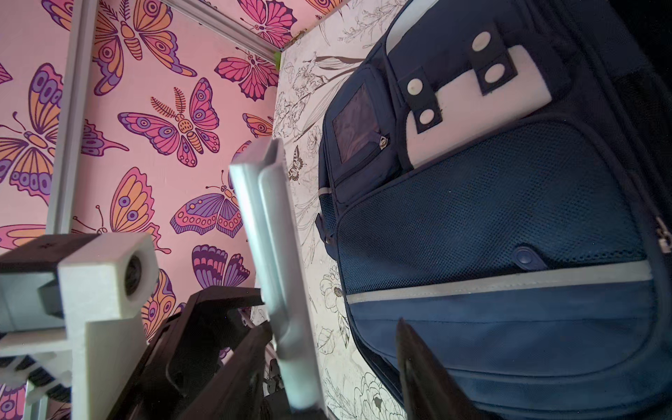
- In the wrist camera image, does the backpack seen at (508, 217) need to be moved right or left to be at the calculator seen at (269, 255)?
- left
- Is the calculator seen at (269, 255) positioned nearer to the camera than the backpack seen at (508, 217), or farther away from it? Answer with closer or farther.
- closer
